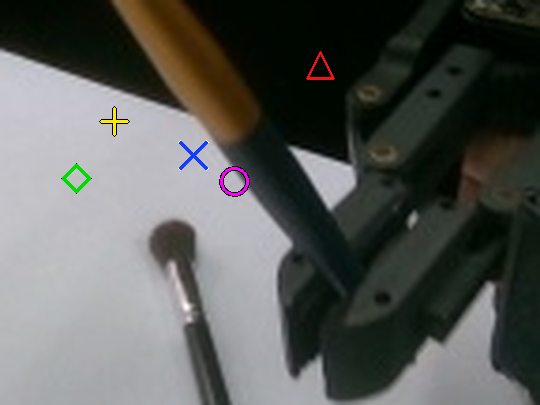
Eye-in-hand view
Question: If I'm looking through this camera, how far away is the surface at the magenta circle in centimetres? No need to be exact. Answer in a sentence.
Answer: The depth of the surface at the magenta circle is 51 centimetres.

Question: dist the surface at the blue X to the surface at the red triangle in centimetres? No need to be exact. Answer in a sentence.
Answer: distance from the surface at the blue X to the surface at the red triangle is roughly 58 centimetres

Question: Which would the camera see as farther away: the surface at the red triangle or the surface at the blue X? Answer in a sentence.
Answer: Of the surface at the red triangle and the surface at the blue X, the one farther from the camera is the surface at the red triangle.

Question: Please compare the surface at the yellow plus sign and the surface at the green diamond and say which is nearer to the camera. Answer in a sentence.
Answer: Of the two, the surface at the yellow plus sign and the surface at the green diamond, the one nearest the camera is the surface at the green diamond.

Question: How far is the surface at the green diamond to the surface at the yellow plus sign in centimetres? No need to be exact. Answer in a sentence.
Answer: In the real scene, the surface at the green diamond and the surface at the yellow plus sign are separated by 8 centimetres, point to point.

